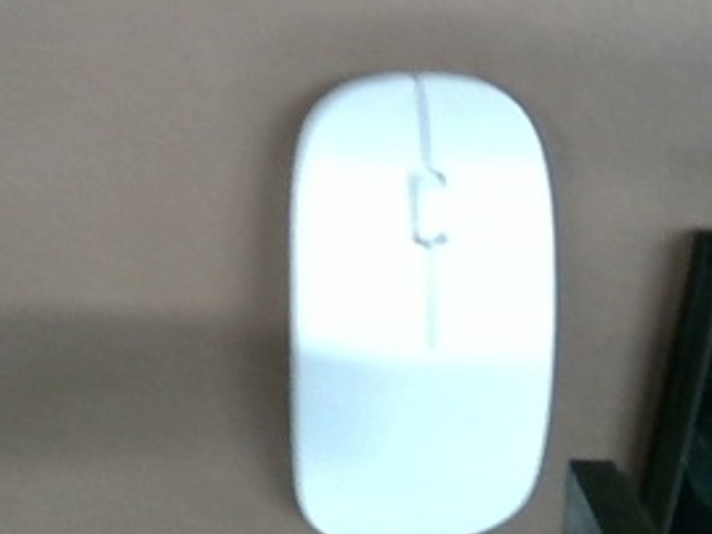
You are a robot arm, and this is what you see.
depth reading for the point at (445, 123) = 21.6 cm
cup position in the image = not in the image
direct distance the mouse located at (423, 304)–the point at (243, 328) = 4.7 cm
